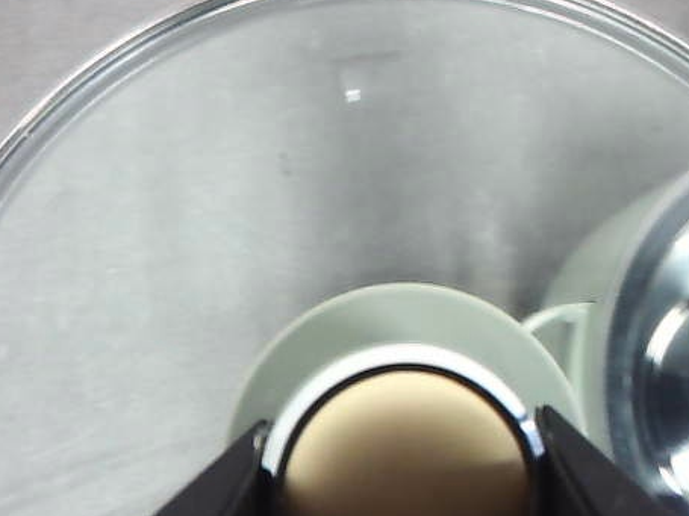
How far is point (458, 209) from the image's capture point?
419 millimetres

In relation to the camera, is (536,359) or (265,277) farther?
(265,277)

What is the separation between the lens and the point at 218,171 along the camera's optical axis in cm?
43.3

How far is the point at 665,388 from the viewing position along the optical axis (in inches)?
13.99

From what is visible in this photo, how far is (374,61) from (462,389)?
37.4 cm

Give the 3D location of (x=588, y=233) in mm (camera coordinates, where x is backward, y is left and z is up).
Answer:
(-410, -149, 15)

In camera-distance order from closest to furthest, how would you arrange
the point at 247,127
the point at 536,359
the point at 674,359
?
the point at 536,359 → the point at 674,359 → the point at 247,127

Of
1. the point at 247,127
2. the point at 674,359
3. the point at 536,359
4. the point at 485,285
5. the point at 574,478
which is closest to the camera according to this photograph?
the point at 574,478

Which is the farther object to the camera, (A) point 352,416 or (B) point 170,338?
(B) point 170,338

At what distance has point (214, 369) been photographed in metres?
0.407

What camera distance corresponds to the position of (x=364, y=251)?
16.40 inches

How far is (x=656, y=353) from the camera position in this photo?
356 mm

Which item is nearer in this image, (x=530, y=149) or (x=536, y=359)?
(x=536, y=359)

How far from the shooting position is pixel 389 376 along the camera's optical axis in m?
0.102

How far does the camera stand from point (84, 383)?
410 millimetres

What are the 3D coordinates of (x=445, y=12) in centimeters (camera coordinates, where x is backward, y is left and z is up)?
(-44.6, -6.6, 16.0)

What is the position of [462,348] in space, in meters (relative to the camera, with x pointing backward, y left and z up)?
(-0.121, -0.021, -0.016)

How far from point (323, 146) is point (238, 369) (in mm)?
146

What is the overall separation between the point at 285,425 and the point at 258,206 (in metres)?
0.330

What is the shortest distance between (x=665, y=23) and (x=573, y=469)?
423 mm

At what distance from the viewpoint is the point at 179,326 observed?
41.4 cm

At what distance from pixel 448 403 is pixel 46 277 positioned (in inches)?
14.78
